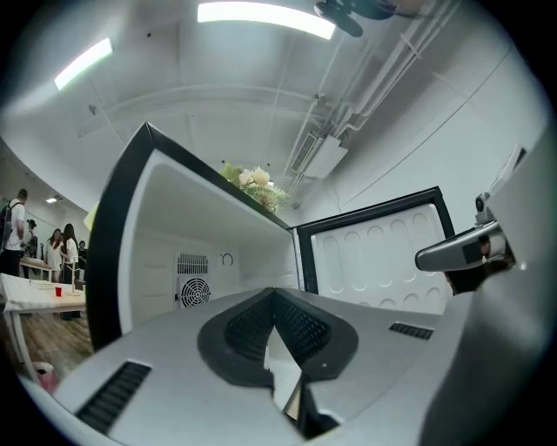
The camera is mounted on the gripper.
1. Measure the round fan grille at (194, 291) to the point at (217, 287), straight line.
7.5 cm or so.
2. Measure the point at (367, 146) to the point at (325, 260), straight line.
250.9 cm or so.
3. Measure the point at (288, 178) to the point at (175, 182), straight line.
353.6 cm or so.
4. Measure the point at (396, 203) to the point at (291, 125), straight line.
265.8 cm or so.
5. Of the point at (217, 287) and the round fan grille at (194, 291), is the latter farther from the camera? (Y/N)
N.
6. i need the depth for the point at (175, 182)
It's about 10.9 cm away.
